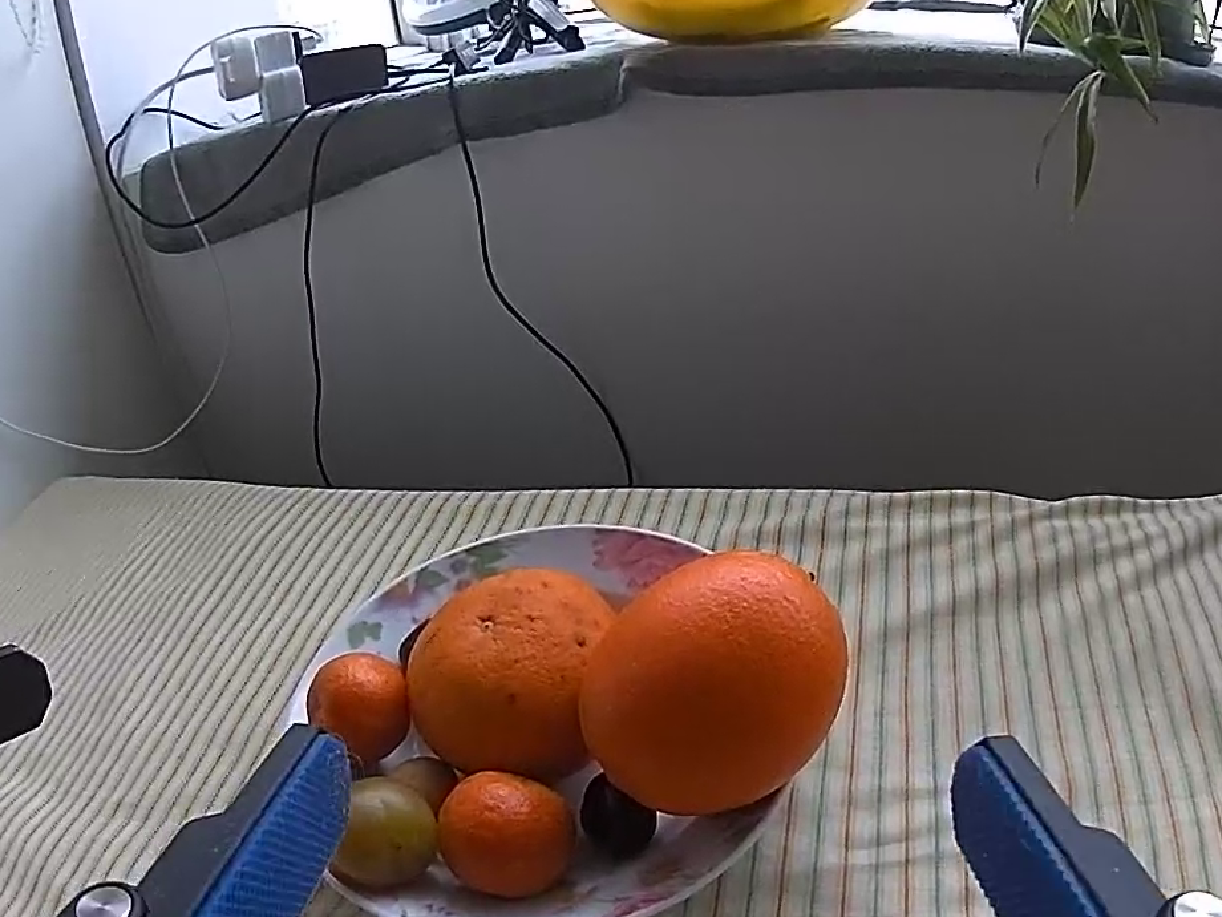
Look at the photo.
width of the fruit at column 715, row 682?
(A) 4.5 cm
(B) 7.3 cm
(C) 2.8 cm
(B)
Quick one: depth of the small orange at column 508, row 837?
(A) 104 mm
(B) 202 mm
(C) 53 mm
(B)
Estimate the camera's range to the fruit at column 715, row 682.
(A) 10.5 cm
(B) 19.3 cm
(B)
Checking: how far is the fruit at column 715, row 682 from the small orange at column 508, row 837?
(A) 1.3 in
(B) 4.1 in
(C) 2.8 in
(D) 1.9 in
(C)
